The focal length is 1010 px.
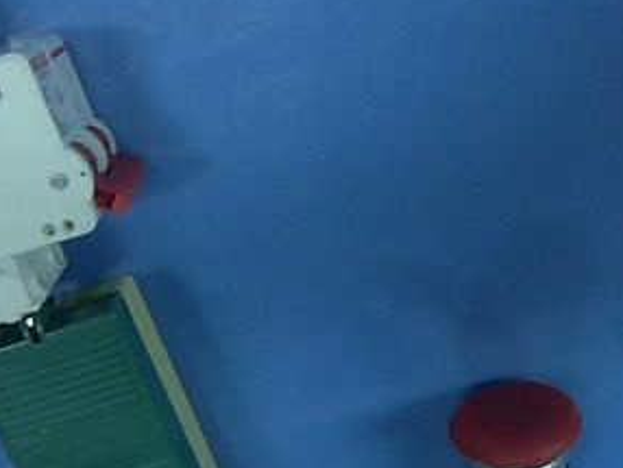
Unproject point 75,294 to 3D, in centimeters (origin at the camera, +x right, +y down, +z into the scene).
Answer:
(-6.6, 1.7, 28.9)

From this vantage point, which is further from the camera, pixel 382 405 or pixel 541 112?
pixel 382 405

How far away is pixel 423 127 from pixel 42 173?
10.2 centimetres

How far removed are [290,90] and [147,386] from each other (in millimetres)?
89

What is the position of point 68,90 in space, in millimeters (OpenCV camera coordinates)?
(-61, -36, 264)

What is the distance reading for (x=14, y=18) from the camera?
0.27 meters

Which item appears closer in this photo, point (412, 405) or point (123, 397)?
point (123, 397)

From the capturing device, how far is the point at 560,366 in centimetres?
30.6

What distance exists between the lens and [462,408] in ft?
0.97

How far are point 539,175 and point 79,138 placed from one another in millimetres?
125

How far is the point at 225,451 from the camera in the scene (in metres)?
0.31

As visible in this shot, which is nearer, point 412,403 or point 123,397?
point 123,397

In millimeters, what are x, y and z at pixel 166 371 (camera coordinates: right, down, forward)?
(-42, 40, 296)

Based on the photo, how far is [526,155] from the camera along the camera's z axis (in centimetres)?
28.4

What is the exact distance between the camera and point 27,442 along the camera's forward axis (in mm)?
277

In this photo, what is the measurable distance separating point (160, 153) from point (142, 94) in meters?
0.02

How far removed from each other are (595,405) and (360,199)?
102 millimetres

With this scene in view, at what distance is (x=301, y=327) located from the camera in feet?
0.98

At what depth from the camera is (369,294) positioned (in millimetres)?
297

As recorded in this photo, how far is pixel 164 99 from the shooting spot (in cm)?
27.8

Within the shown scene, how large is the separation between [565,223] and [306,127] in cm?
8.0
